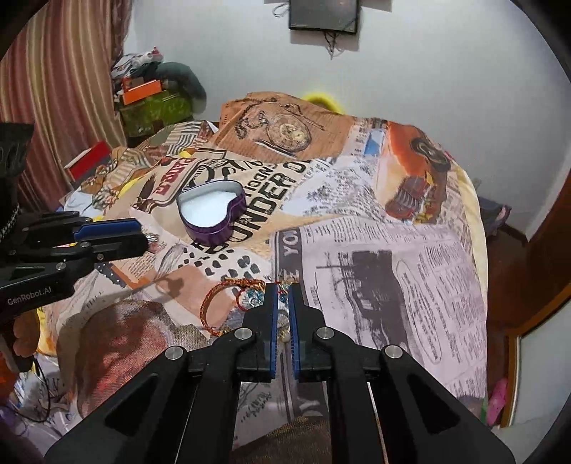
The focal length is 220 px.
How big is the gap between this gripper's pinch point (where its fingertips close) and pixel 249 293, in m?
0.074

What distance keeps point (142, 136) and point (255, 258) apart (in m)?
1.733

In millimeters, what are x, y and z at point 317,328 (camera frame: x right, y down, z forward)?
(16, 38, 86)

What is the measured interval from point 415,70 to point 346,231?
1.305 metres

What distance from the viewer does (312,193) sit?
0.340 m

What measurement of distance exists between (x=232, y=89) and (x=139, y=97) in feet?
2.234

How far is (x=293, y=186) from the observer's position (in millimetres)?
354

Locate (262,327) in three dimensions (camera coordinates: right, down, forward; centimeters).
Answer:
(-0.6, 3.9, 8.8)

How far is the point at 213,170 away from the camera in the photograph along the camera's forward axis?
1.269ft

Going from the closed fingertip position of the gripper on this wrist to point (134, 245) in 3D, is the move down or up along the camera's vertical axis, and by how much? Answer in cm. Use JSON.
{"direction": "up", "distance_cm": 3.0}

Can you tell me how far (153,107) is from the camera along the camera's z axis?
3.843 feet

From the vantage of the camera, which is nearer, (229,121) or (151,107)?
(229,121)

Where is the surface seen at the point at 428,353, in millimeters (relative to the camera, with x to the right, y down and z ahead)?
(150, 117, 158)

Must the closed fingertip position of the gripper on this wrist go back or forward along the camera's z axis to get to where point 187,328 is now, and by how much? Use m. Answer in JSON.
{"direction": "forward", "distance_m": 0.032}

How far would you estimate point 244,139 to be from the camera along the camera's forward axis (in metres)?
0.550

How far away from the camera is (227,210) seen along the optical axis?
0.279 meters

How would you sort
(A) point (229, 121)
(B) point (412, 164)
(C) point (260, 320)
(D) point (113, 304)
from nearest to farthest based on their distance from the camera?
(C) point (260, 320) < (D) point (113, 304) < (B) point (412, 164) < (A) point (229, 121)

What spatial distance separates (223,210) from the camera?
0.293m

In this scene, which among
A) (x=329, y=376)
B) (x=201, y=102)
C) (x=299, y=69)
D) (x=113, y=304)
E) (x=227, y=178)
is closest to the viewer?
(x=329, y=376)

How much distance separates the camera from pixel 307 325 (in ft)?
0.288

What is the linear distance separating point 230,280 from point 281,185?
205 millimetres

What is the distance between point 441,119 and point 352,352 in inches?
59.39

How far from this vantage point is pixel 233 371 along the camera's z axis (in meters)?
0.063

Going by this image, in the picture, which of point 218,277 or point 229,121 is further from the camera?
point 229,121

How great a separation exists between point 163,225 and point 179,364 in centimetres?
28.6

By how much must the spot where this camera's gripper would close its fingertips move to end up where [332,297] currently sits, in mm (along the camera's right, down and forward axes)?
(50, 21, 69)

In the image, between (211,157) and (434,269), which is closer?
(434,269)
